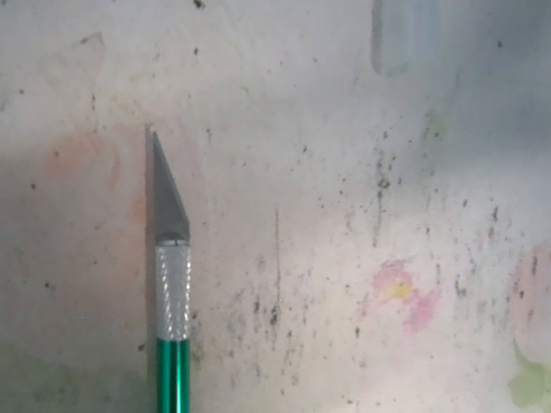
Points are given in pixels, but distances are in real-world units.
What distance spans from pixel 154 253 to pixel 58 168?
2.6cm

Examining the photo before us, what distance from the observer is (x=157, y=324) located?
8.3 cm

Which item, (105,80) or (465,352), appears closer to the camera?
(105,80)

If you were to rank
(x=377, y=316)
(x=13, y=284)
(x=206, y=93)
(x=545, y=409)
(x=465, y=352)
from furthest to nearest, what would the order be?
1. (x=545, y=409)
2. (x=465, y=352)
3. (x=377, y=316)
4. (x=206, y=93)
5. (x=13, y=284)

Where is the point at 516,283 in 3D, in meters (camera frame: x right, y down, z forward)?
(0.074, 0.024, 0.151)

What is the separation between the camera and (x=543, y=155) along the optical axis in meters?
0.153

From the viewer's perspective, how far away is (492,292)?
0.476ft

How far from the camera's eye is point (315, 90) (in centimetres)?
10.5

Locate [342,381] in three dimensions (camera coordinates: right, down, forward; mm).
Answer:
(17, 46, 114)

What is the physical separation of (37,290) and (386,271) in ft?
0.298

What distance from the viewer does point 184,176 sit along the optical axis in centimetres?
8.7

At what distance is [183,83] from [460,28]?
82 millimetres

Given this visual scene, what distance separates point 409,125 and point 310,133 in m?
0.032

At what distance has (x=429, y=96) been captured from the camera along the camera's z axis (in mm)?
125

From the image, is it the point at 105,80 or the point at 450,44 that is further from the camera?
the point at 450,44

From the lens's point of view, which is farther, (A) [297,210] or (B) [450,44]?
(B) [450,44]

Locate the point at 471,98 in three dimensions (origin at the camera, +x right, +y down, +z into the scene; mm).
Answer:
(51, -27, 134)

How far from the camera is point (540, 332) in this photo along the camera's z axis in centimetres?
16.0

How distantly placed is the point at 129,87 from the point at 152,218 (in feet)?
0.083

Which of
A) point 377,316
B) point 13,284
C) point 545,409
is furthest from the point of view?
point 545,409

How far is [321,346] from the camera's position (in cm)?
10.9

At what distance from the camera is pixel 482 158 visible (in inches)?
5.44

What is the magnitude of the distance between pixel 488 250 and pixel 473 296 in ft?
0.046
